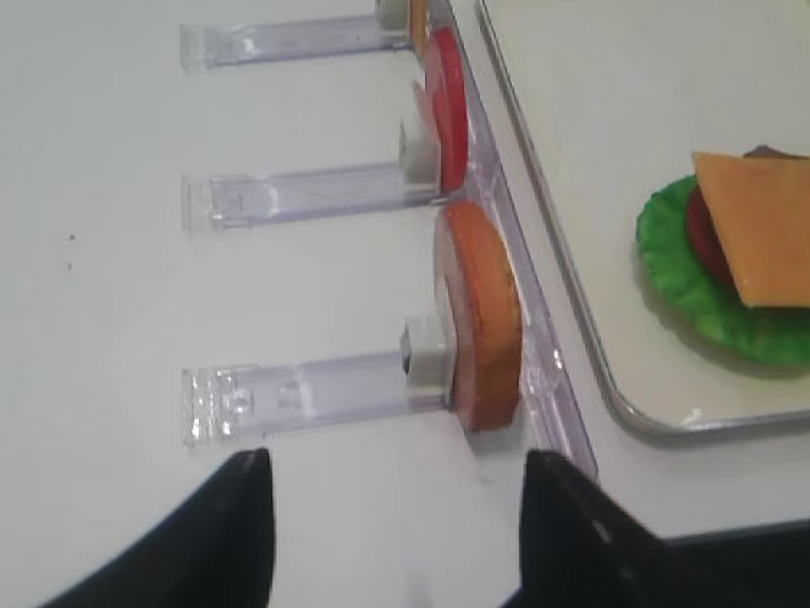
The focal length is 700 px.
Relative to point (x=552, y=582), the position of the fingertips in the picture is higher.
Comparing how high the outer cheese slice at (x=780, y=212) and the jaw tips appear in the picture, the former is higher.
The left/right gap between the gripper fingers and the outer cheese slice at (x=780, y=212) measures 186mm right.
